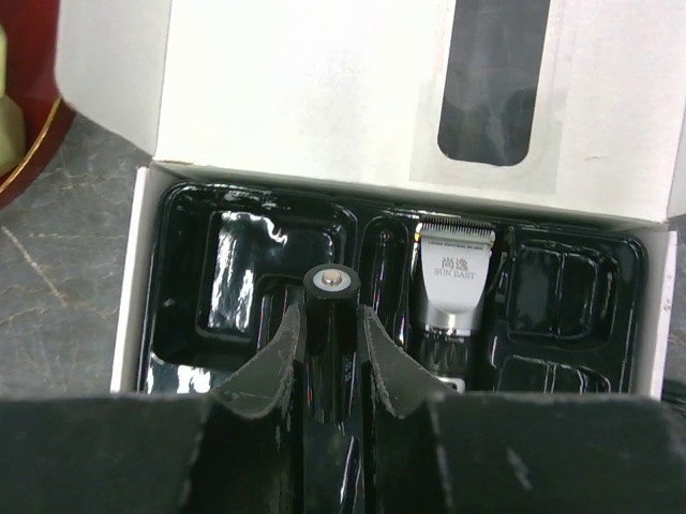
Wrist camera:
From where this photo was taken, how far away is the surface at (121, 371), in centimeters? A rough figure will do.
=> Around 21 cm.
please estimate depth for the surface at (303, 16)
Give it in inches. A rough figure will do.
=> Around 8 in.
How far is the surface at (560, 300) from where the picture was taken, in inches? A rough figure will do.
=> Around 9 in.
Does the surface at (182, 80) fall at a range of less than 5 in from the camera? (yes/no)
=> No.
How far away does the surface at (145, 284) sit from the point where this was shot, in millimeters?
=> Around 219 mm.
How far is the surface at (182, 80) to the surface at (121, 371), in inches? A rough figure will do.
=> Around 6 in.
